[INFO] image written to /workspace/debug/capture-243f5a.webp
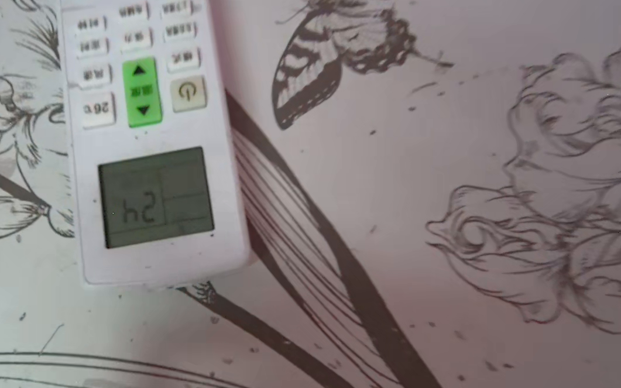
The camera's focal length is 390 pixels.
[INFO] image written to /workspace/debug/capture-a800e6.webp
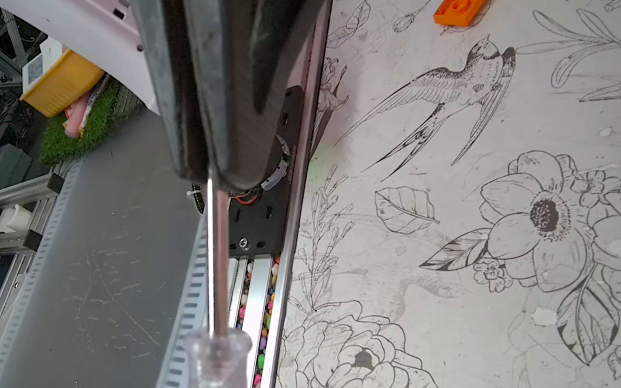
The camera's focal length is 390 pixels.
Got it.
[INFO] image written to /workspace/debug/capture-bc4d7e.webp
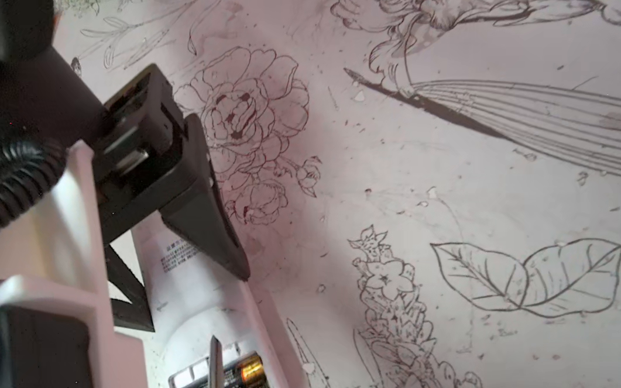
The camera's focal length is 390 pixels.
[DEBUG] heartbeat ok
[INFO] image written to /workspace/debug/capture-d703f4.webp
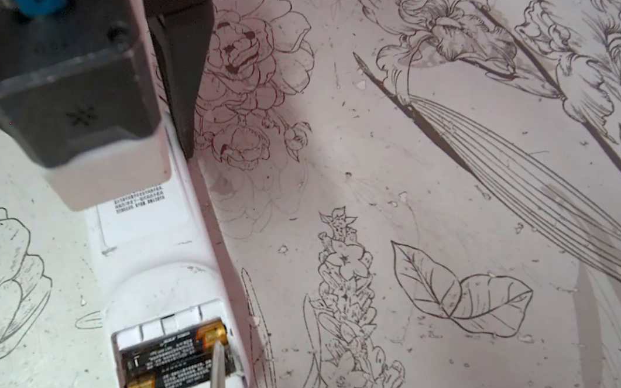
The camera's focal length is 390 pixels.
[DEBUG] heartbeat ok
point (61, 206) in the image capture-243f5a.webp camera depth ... 0.129 m.
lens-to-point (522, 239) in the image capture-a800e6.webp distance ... 0.312 m.
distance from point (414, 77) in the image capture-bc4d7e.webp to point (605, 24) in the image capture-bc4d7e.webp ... 0.083 m.
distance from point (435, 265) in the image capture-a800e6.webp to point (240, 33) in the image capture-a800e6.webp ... 0.279 m.
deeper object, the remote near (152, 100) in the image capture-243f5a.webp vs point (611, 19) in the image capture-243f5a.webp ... Point (611, 19) in the image capture-243f5a.webp.
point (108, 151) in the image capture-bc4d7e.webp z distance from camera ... 0.131 m.
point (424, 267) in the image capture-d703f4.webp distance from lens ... 0.209 m.
